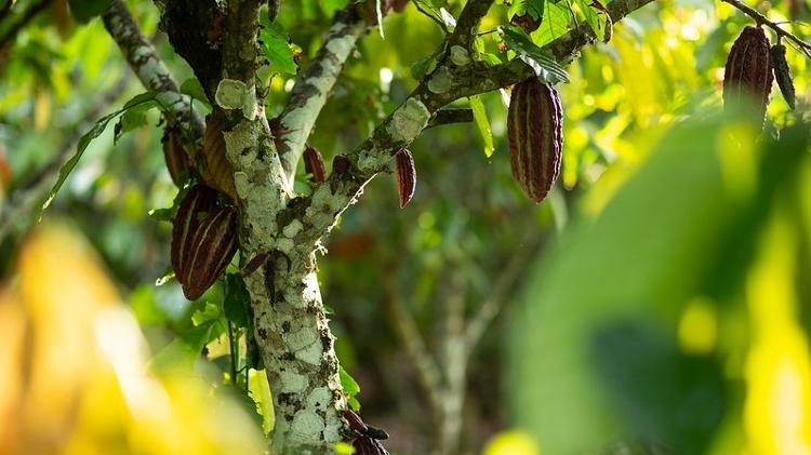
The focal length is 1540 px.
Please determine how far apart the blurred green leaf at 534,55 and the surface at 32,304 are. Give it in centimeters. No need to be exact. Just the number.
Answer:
97
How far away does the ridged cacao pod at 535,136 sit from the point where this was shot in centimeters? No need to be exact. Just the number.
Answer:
219
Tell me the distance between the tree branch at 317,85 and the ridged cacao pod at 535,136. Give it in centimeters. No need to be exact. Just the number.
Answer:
42
